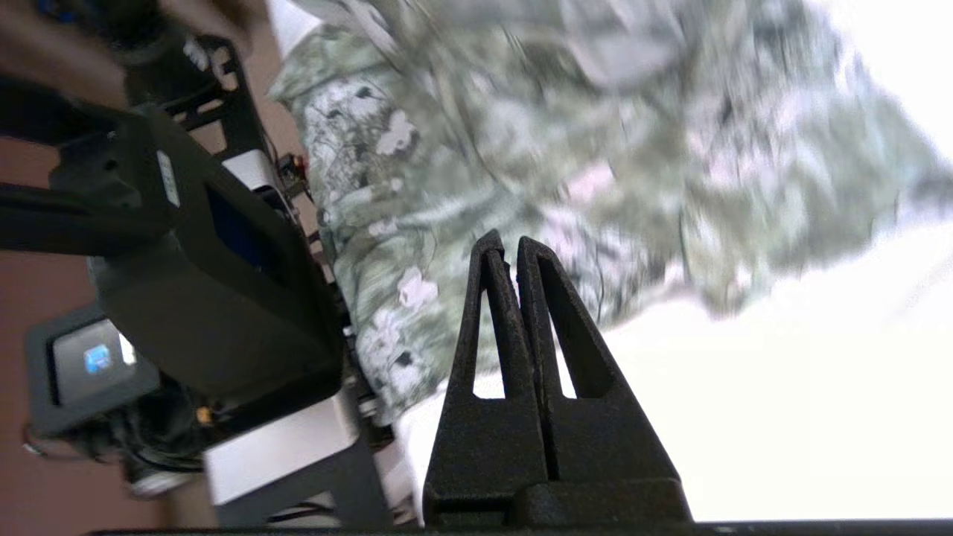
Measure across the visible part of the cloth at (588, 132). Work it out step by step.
Actual size ~ 47.3 cm
Opposite edges: (320, 219), (850, 49)
Size in the image = sqrt((850 - 320)**2 + (219 - 49)**2) = 557 px
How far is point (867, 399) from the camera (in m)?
0.292
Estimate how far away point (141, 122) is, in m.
0.307
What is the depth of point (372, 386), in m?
0.471
